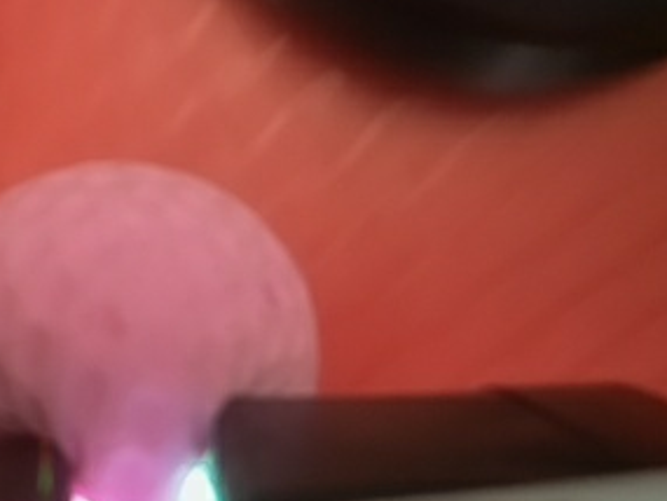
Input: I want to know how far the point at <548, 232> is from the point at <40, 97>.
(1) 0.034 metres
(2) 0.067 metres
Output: (2) 0.067 metres
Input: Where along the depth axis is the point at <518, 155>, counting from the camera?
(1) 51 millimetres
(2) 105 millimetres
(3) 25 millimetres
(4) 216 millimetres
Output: (2) 105 millimetres
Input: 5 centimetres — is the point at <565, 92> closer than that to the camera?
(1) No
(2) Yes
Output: (1) No
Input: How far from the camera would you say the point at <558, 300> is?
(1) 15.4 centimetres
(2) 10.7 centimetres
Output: (2) 10.7 centimetres
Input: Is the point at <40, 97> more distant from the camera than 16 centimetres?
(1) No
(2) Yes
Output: (1) No
